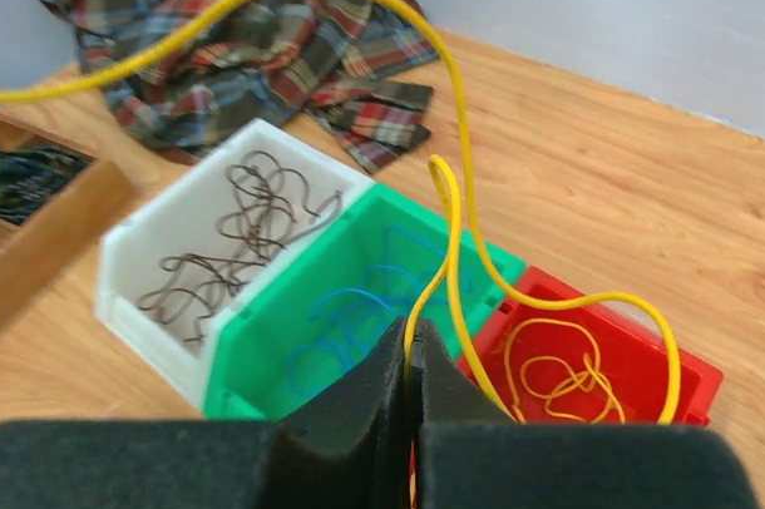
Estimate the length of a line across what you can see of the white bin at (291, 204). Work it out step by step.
Actual size ≈ 18.2 cm
Edge pixels: (132, 348), (293, 138)
Size in pixels = sqrt((293 - 132)^2 + (348 - 138)^2) = 265 px
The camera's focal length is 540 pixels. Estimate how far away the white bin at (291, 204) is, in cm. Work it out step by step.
Depth = focal length * actual size / size in pixels = 540 * 18.2 / 265 = 37.1 cm
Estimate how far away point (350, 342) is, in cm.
38.3
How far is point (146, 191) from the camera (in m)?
0.486
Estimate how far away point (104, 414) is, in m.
0.369
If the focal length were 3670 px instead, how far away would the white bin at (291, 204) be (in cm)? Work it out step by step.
Depth = focal length * actual size / size in pixels = 3670 * 18.2 / 265 = 252.1 cm
